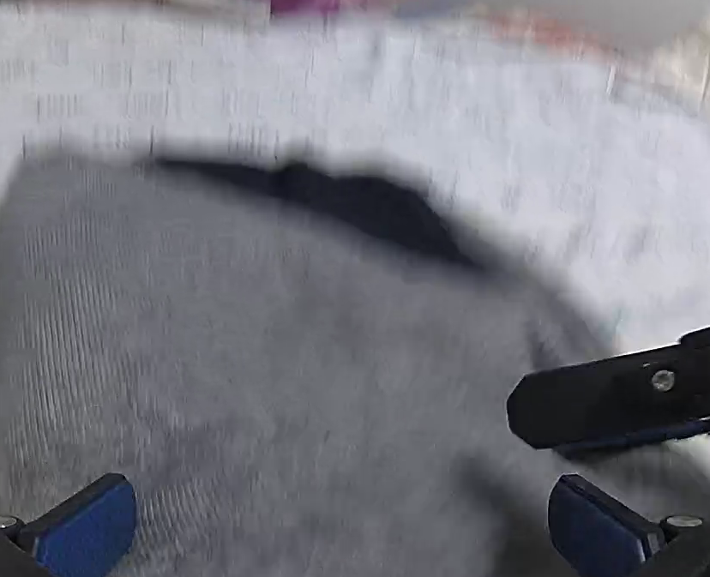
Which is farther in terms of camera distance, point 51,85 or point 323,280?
point 51,85

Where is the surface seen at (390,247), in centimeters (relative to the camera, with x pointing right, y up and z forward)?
(1.4, 1.6, 25.2)

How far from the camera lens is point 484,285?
0.729ft

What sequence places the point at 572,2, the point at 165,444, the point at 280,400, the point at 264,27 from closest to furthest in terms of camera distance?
the point at 165,444 < the point at 280,400 < the point at 264,27 < the point at 572,2

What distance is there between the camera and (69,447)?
0.136 m

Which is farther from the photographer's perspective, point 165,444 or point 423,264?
point 423,264

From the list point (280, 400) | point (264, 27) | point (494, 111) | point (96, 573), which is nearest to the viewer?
point (96, 573)

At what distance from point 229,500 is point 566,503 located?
0.074 metres

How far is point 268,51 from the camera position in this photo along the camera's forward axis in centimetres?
56.2

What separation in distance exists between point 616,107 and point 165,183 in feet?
1.788

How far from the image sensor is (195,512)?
0.134 meters

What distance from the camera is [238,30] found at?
0.609m

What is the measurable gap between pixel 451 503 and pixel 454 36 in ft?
2.492

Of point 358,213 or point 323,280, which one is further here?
point 358,213

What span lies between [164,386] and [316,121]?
30.9 centimetres

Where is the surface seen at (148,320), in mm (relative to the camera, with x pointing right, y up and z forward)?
(-60, -9, 179)

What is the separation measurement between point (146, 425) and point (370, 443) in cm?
5.7

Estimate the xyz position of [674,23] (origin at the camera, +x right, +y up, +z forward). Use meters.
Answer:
(1.010, 0.855, 1.729)

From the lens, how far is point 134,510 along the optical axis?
0.394ft

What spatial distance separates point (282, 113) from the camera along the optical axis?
43.4 cm

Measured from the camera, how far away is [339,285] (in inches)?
8.24

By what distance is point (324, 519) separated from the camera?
14.2cm

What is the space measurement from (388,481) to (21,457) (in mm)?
90
